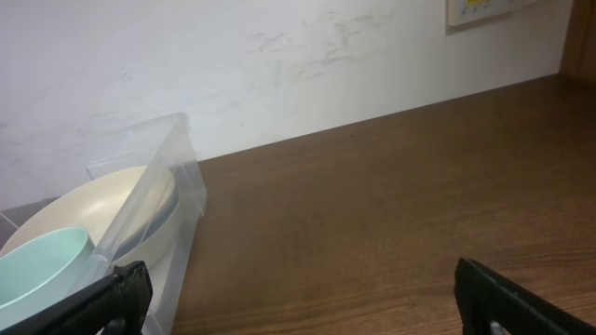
- Do I correct left or right to get aligned with the teal cup?
- left
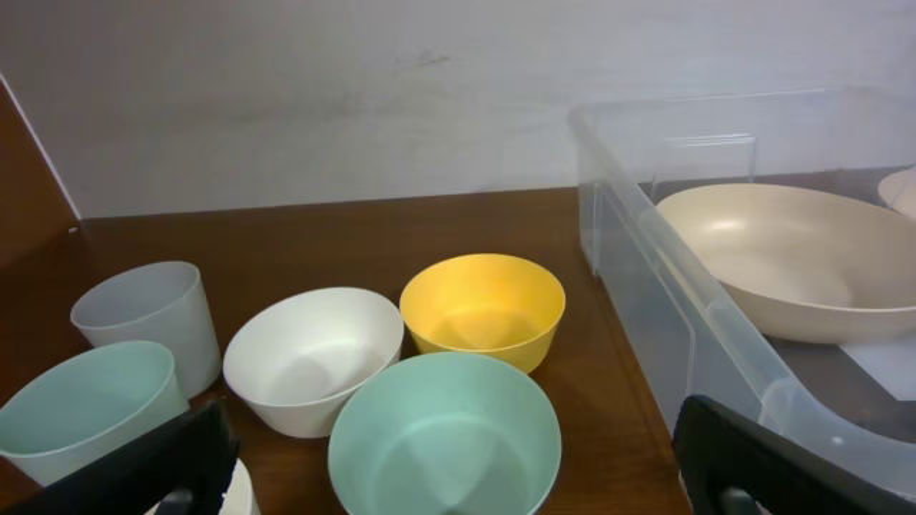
- Do I correct left or right to get aligned with the white bowl @ column 319, row 342?
- left
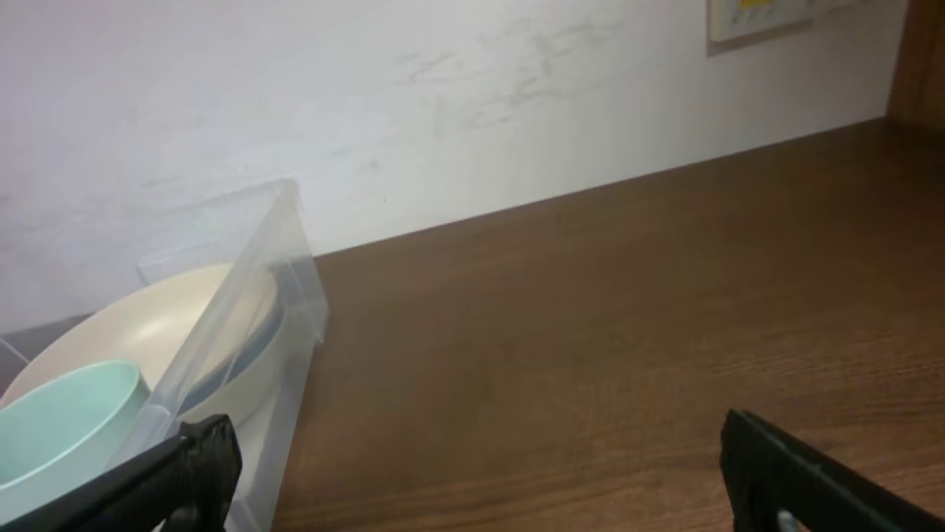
- Do I correct left or right to get aligned with the teal cup?
- left
